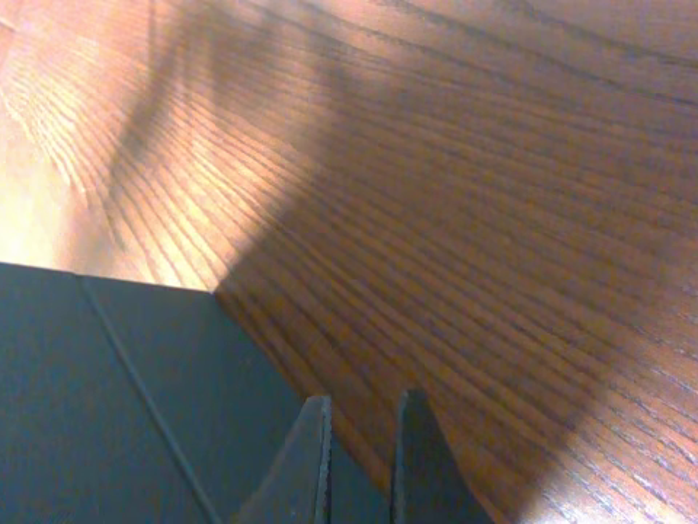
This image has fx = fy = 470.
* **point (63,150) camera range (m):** 0.496
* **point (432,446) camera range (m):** 0.074
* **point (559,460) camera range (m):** 0.160
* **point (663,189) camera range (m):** 0.154
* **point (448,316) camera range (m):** 0.192
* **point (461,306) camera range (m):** 0.189
